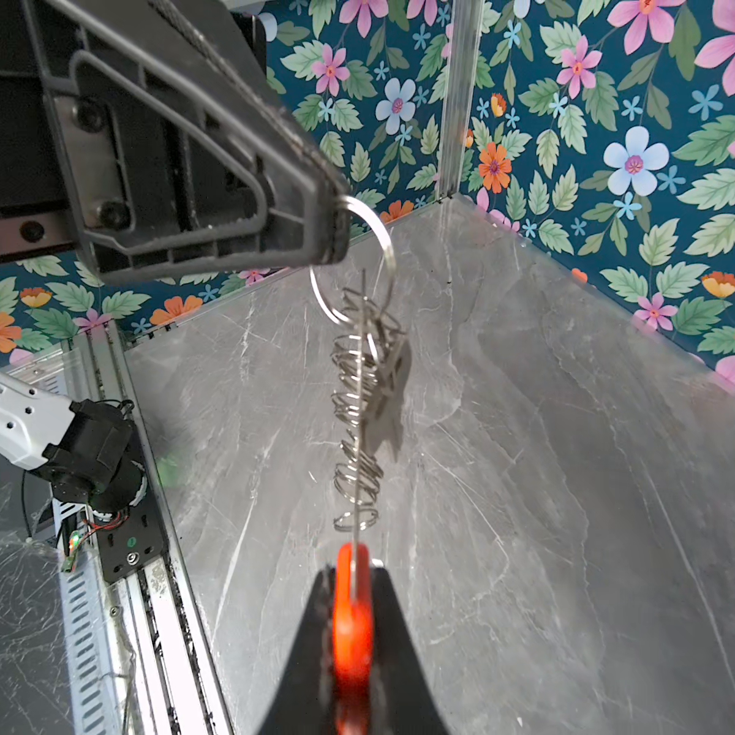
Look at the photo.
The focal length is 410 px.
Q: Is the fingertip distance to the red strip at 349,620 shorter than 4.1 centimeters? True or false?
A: true
